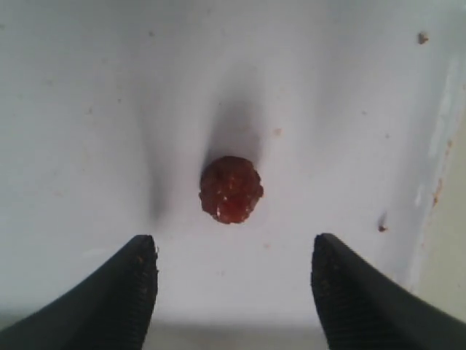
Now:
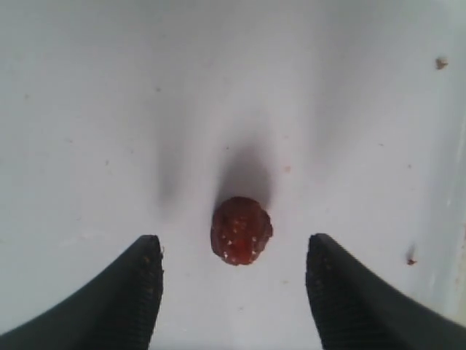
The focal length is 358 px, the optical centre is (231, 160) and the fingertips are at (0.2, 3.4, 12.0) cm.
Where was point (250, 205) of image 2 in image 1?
[242, 163]
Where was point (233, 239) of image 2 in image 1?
[227, 196]
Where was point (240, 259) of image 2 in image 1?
[232, 218]
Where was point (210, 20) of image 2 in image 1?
out of view
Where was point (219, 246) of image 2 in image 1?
[211, 203]
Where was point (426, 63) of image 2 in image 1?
[409, 37]
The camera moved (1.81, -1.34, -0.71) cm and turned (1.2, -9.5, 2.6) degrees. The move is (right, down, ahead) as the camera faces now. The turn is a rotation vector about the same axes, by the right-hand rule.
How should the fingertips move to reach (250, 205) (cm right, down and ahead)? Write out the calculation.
Same point in image 1: (242, 163)
Lens distortion: small
Without the rotation = (242, 163) rotated by (-1.2, 9.5, -2.6) degrees = (303, 169)
Disparity in x = 303 - 250 = 53 px
Pixels from centre = 303 - 231 = 72 px
Depth = (focal length · move right - pixels from centre · move ahead) / disparity = (358 · 1.81 - 72 · (-0.71)) / 53 = (647.98 - (-51.12)) / 53 = 699.1 / 53 = 13.2 cm
Right of the camera = (x - centre x) · depth / focal length = (250 - 231) · 13.2 / 358 = 0.7 cm
Down from the camera = (y - centre y) · depth / focal length = (205 - 160) · 13.2 / 358 = 1.7 cm
Offset = (right, down, depth) - fingertips = (0.7, 1.7, 13.2) - (0.2, 3.4, 12.0) = (0.5, -1.7, 1.2) cm
Would the fingertips close on that exact spot? no
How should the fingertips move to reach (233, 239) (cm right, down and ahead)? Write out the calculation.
Same point in image 1: (227, 196)
Lens distortion: small
Without the rotation = (227, 196) rotated by (-1.2, 9.5, -2.6) degrees = (289, 203)
Disparity in x = 289 - 233 = 56 px
Pixels from centre = 289 - 231 = 58 px
Depth = (focal length · move right - pixels from centre · move ahead) / disparity = (358 · 1.81 - 58 · (-0.71)) / 56 = (647.98 - (-41.18)) / 56 = 689.16 / 56 = 12.3 cm
Right of the camera = (x - centre x) · depth / focal length = (233 - 231) · 12.3 / 358 = 0.1 cm
Down from the camera = (y - centre y) · depth / focal length = (239 - 160) · 12.3 / 358 = 2.7 cm
Offset = (right, down, depth) - fingertips = (0.1, 2.7, 12.3) - (0.2, 3.4, 12.0) = (-0.1, -0.7, 0.3) cm
Would the fingertips close on that exact spot? maybe
